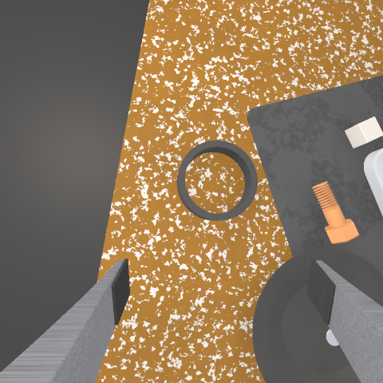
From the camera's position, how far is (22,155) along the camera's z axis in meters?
1.18

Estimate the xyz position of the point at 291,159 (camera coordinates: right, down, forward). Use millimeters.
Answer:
(128, -41, 341)

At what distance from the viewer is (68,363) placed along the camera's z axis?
0.217 feet

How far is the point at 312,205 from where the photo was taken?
336 millimetres

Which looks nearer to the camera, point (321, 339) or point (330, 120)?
point (321, 339)

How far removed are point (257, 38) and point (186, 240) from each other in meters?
0.28

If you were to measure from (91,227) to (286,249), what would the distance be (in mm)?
1011

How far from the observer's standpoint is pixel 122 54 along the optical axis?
4.206 ft

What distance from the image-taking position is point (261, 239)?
0.33m

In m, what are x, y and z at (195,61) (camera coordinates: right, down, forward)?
(0.005, -0.164, 0.343)

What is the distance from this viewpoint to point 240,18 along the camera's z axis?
0.36 metres

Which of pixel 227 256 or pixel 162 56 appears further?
pixel 162 56

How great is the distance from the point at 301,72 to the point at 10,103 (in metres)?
1.27

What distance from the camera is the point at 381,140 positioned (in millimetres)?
358

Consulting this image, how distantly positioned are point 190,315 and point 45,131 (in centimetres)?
116.7

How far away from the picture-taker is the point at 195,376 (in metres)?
0.30

